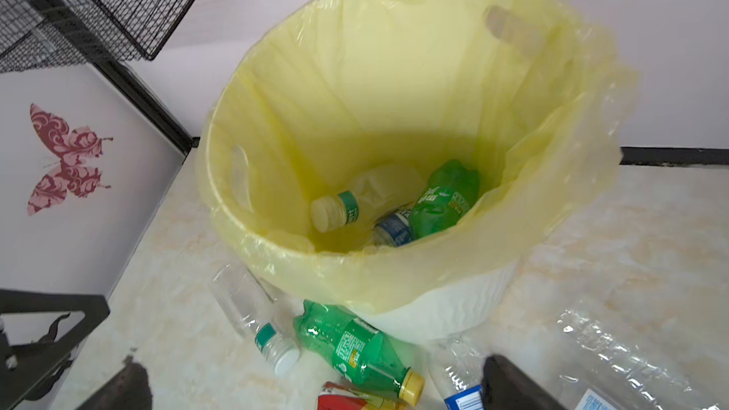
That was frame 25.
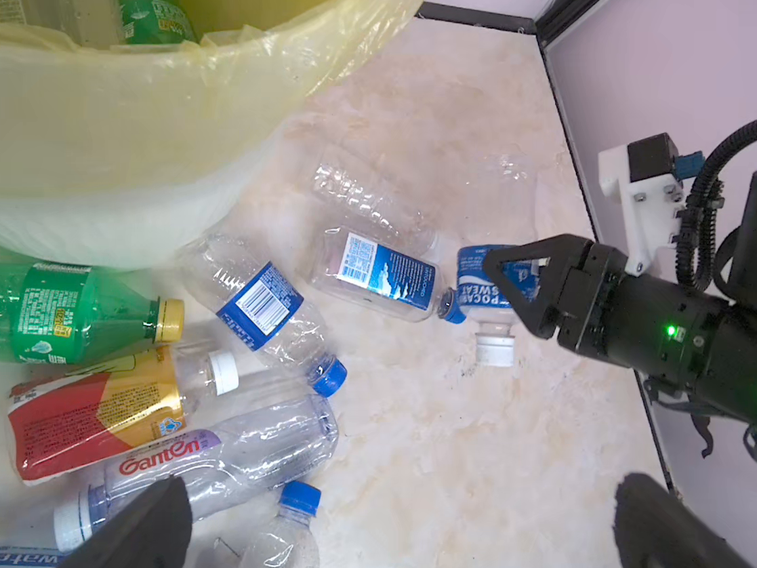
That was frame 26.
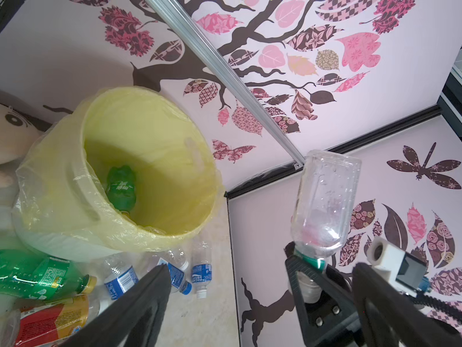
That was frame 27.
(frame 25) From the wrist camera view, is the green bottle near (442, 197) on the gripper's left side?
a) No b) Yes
a
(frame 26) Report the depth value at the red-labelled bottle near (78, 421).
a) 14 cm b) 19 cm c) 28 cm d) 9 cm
c
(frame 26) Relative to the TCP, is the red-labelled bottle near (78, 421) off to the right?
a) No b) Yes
a
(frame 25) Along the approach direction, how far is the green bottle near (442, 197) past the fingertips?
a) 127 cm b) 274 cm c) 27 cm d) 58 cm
c
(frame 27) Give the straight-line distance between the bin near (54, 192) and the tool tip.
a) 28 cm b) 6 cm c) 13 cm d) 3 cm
a
